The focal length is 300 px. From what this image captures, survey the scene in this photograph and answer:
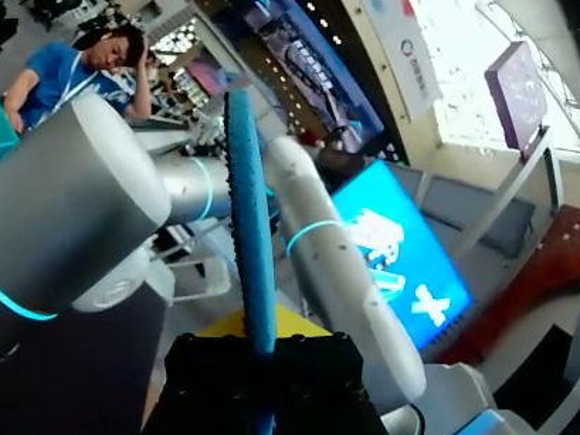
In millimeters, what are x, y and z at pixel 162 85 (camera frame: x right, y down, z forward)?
(-2206, -2269, 4511)

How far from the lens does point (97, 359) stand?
515mm

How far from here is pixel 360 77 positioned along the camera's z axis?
251.91 inches

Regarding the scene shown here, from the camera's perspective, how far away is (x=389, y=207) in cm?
146.5

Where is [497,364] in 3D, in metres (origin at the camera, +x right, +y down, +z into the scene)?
(1.461, 1.067, 1.549)

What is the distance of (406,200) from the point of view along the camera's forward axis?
1.467m

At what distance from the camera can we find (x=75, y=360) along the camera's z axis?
45.3cm

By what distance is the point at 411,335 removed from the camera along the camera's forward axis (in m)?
1.513

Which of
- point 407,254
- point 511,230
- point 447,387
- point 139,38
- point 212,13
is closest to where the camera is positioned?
point 447,387

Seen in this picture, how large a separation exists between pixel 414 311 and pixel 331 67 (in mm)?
6353

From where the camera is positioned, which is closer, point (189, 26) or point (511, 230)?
point (511, 230)

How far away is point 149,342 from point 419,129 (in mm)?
7242

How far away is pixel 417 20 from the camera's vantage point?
5528mm

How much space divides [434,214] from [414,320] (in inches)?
79.76

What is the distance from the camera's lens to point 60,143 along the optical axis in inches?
4.21

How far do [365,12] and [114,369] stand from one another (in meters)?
7.082

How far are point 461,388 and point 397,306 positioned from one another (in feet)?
3.744

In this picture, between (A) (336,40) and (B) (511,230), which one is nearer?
(B) (511,230)

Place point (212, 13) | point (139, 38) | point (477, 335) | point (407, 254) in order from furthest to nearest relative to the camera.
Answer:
1. point (212, 13)
2. point (477, 335)
3. point (407, 254)
4. point (139, 38)

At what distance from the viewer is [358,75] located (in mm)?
6406

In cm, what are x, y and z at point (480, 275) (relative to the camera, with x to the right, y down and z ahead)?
(171.3, 55.7, 228.4)

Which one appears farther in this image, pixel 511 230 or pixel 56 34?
pixel 56 34

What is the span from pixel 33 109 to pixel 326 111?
6.557m
